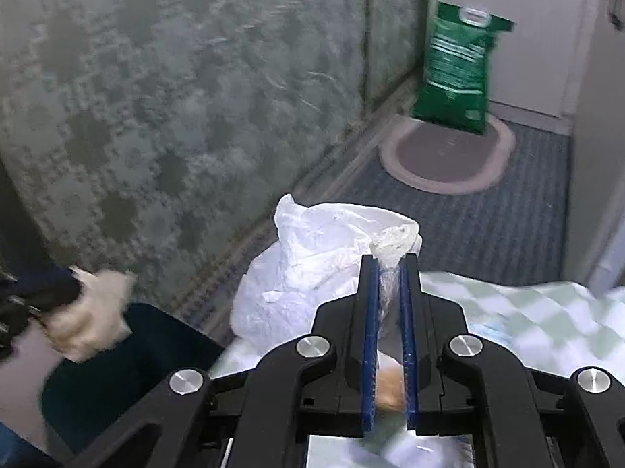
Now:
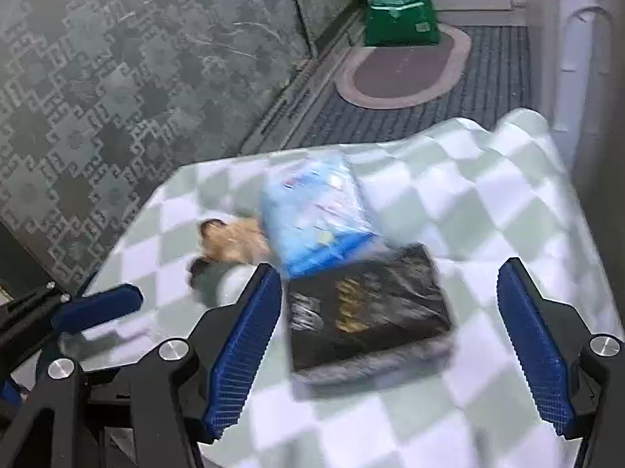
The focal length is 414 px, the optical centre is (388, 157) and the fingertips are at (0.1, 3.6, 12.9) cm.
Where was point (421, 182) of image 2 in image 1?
[560, 351]
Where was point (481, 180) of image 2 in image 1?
[606, 359]
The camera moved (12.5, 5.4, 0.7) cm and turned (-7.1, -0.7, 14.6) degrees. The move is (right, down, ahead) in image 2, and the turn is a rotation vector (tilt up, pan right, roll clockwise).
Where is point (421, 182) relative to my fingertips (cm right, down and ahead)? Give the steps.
In image 1: (560, 351)
Lens distortion: too large to triangulate
Depth by eye ≈ 24.1 cm
Right of the camera = (x - centre x) * depth / focal length = (421 - 388) * 24.1 / 414 = 1.9 cm
Down from the camera = (y - centre y) * depth / focal length = (182 - 157) * 24.1 / 414 = 1.5 cm
From the fingertips = (right, down, depth) - fingertips = (1.9, 1.5, 24.1) - (0.1, 3.6, 12.9) = (1.8, -2.1, 11.2) cm
If I closed now, would that point be between the fingertips? no
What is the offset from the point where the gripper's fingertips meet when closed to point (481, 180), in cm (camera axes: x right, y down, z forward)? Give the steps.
In image 1: (606, 359)
Lens distortion: too large to triangulate
Depth by eye ≈ 23.1 cm
Right of the camera = (x - centre x) * depth / focal length = (481 - 388) * 23.1 / 414 = 5.2 cm
Down from the camera = (y - centre y) * depth / focal length = (180 - 157) * 23.1 / 414 = 1.3 cm
From the fingertips = (right, down, depth) - fingertips = (5.2, 1.3, 23.1) - (0.1, 3.6, 12.9) = (5.1, -2.3, 10.2) cm
If I closed now, would that point be between the fingertips? no
